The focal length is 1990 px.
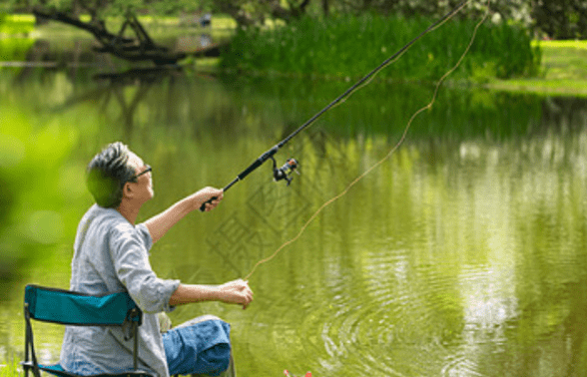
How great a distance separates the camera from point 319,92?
36.8m

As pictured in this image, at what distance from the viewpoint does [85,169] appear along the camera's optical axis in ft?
16.7

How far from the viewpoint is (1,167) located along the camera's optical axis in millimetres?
4479

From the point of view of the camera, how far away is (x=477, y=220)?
51.1 feet

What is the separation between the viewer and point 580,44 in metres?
45.6

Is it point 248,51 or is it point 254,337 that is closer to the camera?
point 254,337

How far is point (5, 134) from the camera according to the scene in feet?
14.3

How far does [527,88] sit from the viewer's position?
1538 inches

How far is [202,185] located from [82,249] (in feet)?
41.9

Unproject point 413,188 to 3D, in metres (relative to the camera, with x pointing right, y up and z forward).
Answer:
(1.11, 0.00, 18.44)

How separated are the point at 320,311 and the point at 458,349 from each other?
4.33 ft

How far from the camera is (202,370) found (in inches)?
235

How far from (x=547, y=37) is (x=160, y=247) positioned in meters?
39.2

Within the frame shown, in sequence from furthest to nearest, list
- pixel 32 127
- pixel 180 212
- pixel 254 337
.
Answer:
pixel 254 337, pixel 180 212, pixel 32 127

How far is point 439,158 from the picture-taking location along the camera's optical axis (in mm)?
21898

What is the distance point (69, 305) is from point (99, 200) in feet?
1.29

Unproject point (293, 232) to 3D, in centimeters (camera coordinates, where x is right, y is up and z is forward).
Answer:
(0, -33, 1476)

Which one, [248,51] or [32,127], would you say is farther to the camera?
[248,51]

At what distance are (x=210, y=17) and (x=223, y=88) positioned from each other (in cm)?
3569

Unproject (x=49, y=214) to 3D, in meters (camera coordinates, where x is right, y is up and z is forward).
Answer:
(-0.56, -0.06, 4.59)

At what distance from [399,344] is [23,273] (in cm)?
438

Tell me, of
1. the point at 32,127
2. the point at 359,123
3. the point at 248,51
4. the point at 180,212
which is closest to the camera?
the point at 32,127

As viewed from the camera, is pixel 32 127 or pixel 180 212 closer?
pixel 32 127
